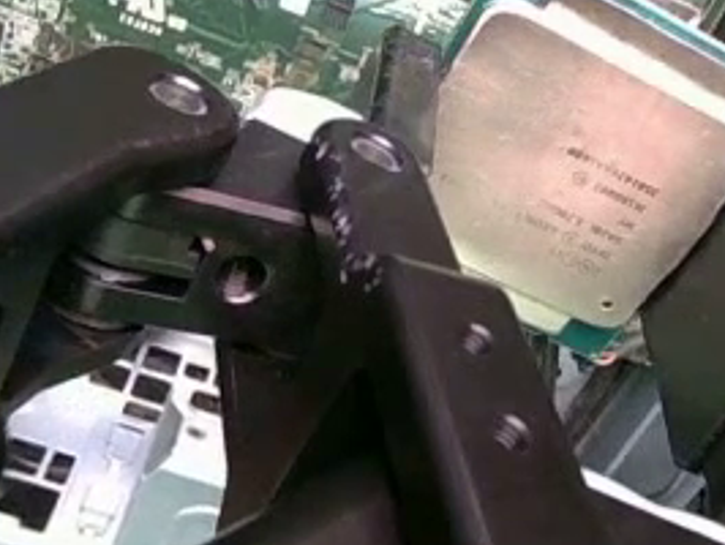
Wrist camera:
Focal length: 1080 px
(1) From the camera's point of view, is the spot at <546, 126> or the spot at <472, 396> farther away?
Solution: My answer is the spot at <546, 126>.
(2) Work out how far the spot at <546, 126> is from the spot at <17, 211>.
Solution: Close to 75 mm.
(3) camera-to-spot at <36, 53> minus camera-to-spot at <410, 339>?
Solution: Around 212 mm deeper.
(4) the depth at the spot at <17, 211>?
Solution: 84 mm or so.
